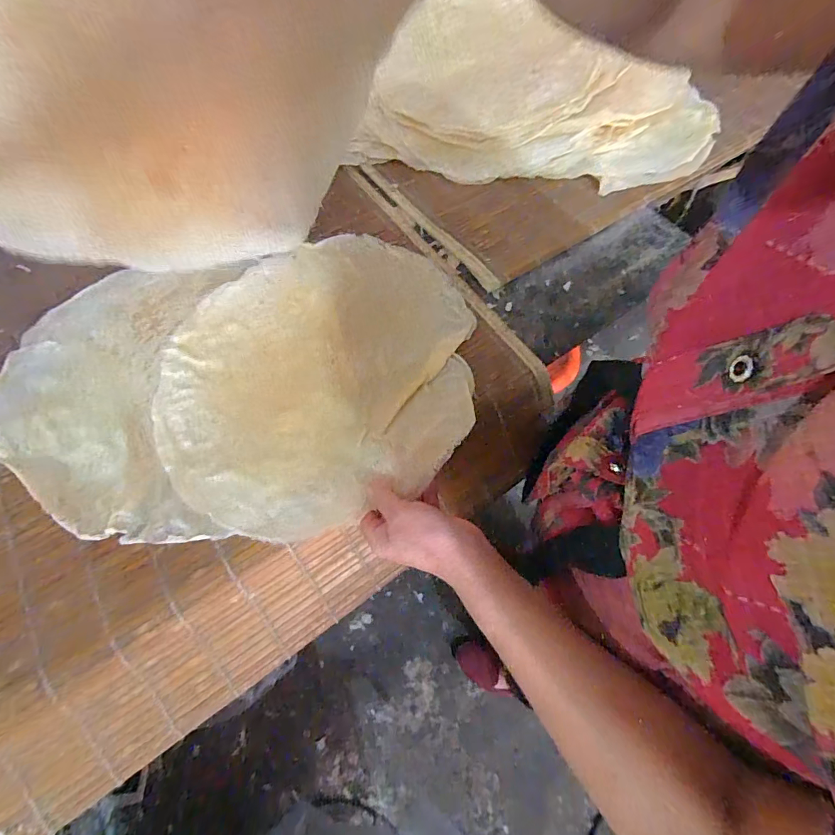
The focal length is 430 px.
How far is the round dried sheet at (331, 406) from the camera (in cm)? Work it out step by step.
Opposite edges: (154, 390), (474, 390)
Physical span ≈ 33.3 cm
Span in pixels = 474 − 154 = 320 px
Depth = focal length × physical span ÷ span in pixels = 430 × 33.3 ÷ 320 = 44.7 cm
